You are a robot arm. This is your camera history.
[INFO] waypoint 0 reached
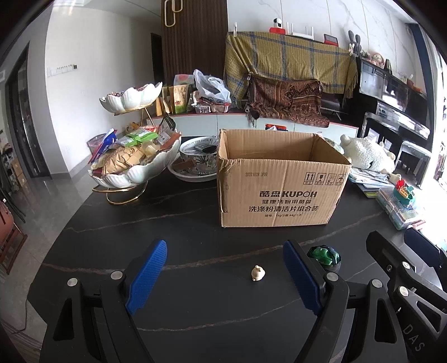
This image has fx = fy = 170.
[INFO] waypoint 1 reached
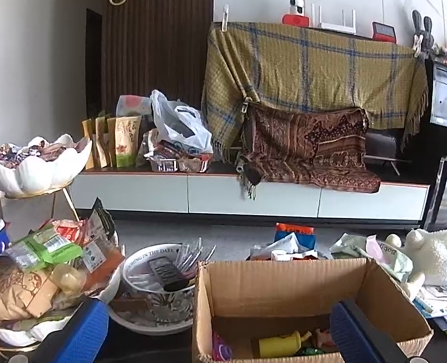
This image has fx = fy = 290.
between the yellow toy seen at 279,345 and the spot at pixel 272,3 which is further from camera The spot at pixel 272,3
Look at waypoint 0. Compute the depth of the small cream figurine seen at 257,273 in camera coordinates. 9.3 inches
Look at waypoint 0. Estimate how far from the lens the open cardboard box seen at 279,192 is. 10.8 inches
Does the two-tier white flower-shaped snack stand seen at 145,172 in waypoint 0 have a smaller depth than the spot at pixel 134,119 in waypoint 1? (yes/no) Yes
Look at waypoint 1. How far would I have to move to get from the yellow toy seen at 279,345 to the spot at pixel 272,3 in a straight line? 68.1 inches
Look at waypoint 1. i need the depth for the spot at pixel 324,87 57.2 inches
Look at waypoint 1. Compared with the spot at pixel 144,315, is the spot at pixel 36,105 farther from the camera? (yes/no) Yes
